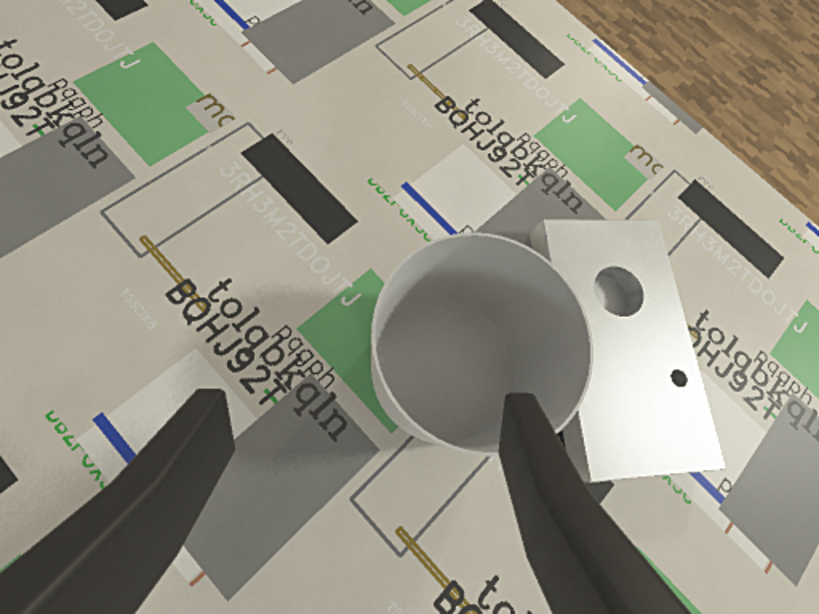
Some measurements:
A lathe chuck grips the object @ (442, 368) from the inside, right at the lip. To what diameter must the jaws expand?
7.5 cm.
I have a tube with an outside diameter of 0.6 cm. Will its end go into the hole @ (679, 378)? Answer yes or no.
Yes.
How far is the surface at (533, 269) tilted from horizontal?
88°.
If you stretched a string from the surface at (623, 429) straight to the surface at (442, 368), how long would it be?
8.6 cm.
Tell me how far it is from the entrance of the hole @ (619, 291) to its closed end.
1.2 cm.
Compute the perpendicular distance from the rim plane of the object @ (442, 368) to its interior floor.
6.3 cm.
